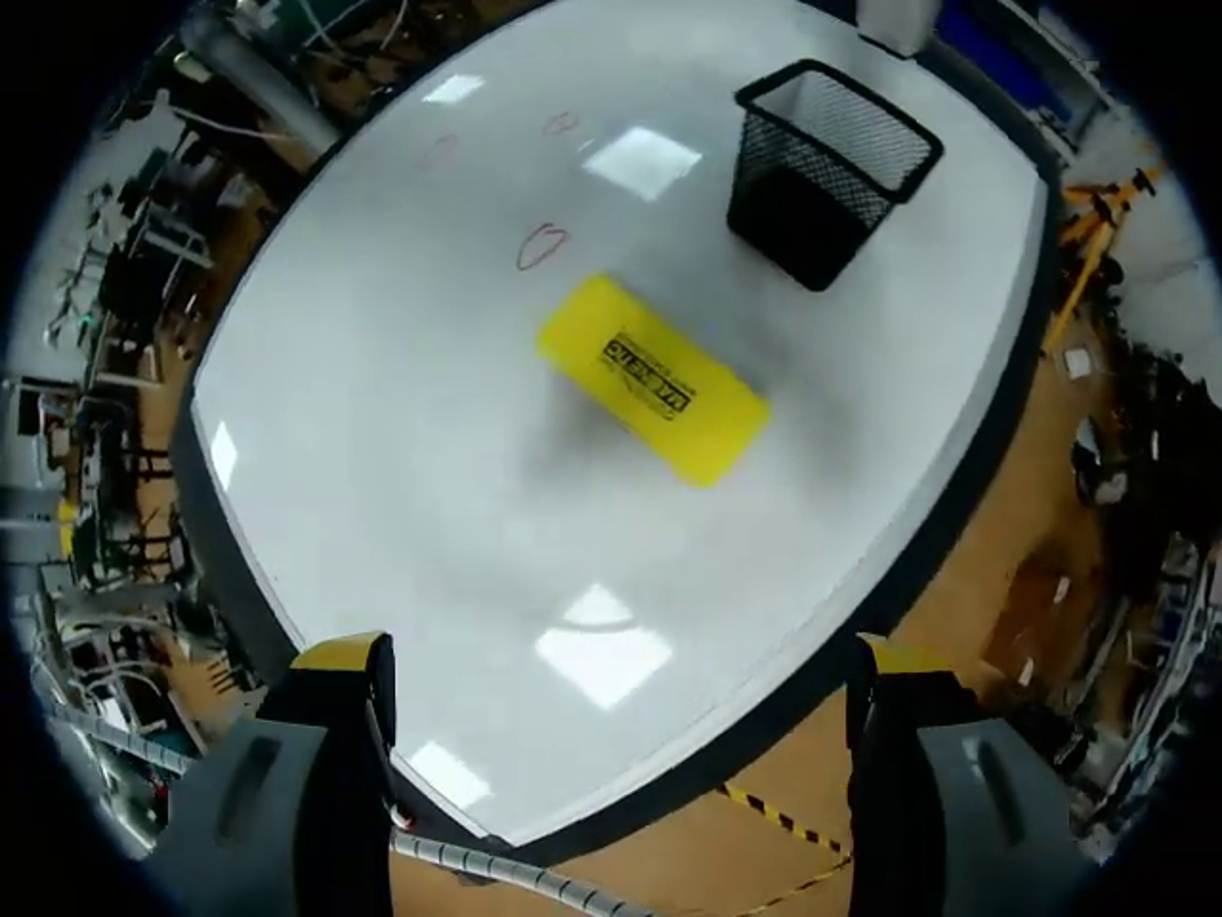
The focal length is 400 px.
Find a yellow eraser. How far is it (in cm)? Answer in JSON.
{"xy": [625, 358], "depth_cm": 17.9}
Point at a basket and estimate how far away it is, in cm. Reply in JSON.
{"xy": [829, 153], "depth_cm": 10.4}
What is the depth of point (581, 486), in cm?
20.5
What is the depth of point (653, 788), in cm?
19.6
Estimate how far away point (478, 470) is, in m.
0.212
